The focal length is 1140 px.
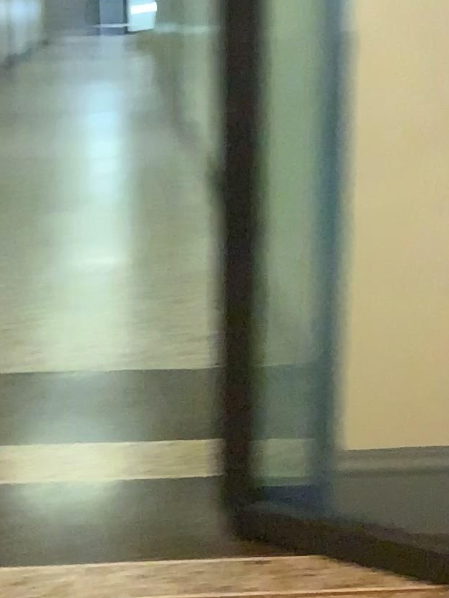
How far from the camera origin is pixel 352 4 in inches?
111

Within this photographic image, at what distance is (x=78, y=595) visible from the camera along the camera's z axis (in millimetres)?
2808

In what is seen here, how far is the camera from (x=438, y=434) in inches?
125

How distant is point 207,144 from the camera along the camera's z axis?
2.91 m

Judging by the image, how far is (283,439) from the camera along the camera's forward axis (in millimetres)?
3120

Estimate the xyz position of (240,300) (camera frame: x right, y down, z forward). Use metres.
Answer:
(0.04, 0.00, 2.94)

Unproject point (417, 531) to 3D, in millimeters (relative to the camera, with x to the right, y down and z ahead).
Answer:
(530, 638, 3159)

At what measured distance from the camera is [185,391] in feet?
13.6

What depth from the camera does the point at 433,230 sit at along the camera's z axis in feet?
9.90

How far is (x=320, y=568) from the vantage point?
2953 mm

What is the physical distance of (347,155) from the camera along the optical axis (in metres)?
2.93

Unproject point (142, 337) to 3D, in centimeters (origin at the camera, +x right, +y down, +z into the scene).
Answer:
(-34, 16, 472)
